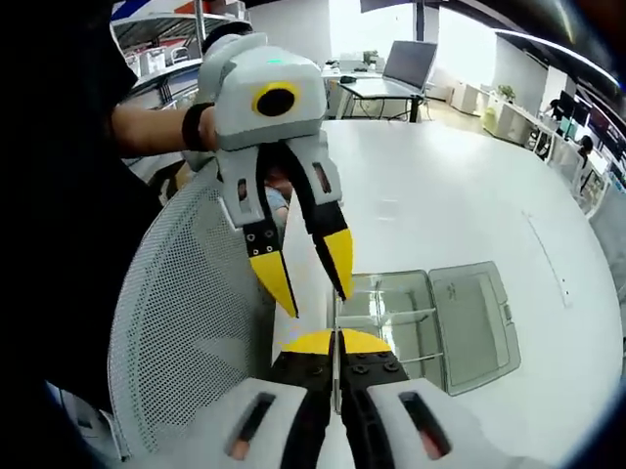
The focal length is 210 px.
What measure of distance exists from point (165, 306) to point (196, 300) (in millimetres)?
41

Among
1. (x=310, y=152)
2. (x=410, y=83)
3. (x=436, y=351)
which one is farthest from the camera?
(x=410, y=83)

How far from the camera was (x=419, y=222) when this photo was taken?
34.4 cm

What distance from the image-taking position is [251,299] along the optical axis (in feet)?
0.87

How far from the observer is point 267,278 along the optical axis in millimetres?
126

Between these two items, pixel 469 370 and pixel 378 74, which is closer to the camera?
pixel 469 370

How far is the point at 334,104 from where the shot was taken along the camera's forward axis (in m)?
2.08

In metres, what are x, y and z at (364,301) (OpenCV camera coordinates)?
(0.047, 0.085, 0.262)

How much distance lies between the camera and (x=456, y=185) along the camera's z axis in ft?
1.35

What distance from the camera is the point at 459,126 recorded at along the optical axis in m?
2.52

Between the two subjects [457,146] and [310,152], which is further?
[457,146]

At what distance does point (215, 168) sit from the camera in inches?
9.36

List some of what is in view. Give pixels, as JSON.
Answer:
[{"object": "clear compartment box", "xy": [430, 327]}, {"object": "thin clear divider", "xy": [336, 381]}]

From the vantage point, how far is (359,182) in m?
0.42

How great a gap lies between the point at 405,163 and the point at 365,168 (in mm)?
111

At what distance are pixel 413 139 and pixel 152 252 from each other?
2.250 feet

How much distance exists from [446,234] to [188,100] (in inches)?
88.40

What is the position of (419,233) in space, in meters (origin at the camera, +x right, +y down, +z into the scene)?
(0.155, -0.008, 0.329)
